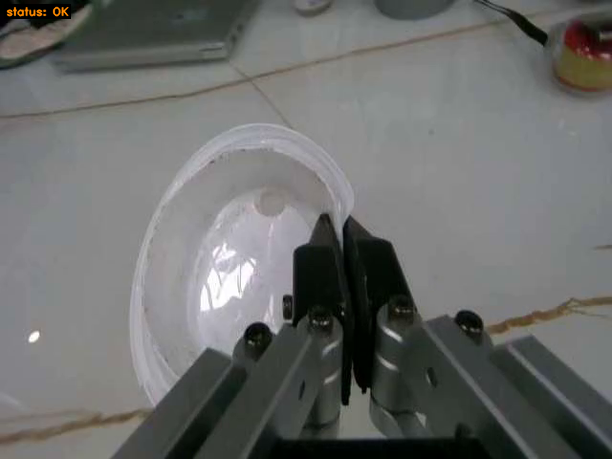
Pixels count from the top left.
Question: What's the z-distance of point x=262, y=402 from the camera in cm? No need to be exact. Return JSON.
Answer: {"answer_cm": 6}

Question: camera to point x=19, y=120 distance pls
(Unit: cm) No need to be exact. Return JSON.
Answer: {"answer_cm": 44}

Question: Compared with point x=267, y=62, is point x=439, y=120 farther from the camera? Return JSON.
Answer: {"answer": false}

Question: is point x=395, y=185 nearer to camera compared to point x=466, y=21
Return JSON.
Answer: {"answer": true}

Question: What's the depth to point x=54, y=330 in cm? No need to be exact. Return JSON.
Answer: {"answer_cm": 24}

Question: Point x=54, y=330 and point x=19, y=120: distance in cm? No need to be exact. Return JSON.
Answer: {"answer_cm": 33}

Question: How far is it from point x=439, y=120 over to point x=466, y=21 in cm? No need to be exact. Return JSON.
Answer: {"answer_cm": 14}

